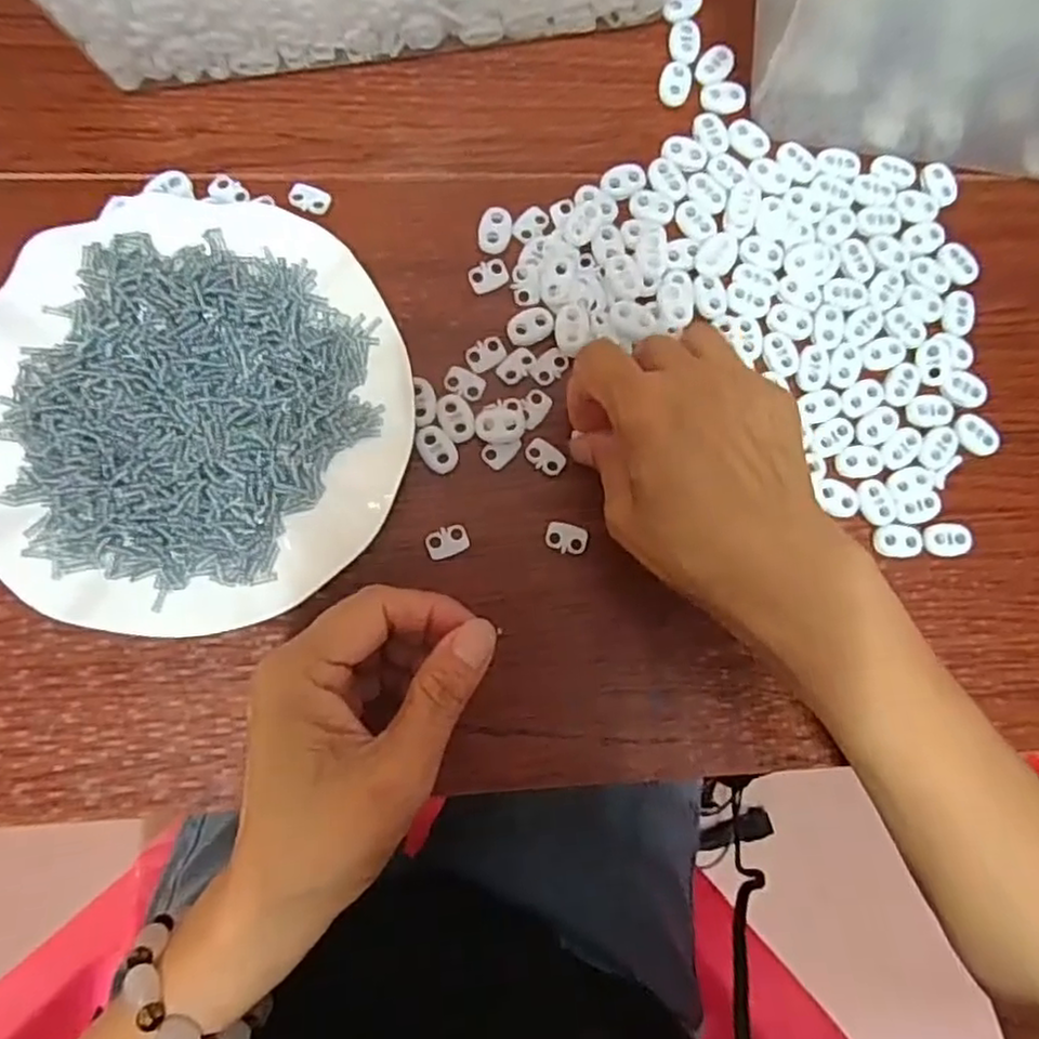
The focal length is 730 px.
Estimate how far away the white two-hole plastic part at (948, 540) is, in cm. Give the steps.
Edge pixels: (923, 541), (974, 541)
Actual size ≈ 2.4 cm
Apparent size = 974 - 923 = 51 px
Distance = focal length · actual size / apparent size = 730 · 2.4 / 51 = 34.4 cm
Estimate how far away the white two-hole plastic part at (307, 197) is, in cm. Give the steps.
Edge pixels: (288, 191), (330, 207)
Actual size ≈ 2.1 cm
Apparent size = √((330 - 288)² + (207 - 191)²) = 45 px
Distance = focal length · actual size / apparent size = 730 · 2.1 / 45 = 34.1 cm
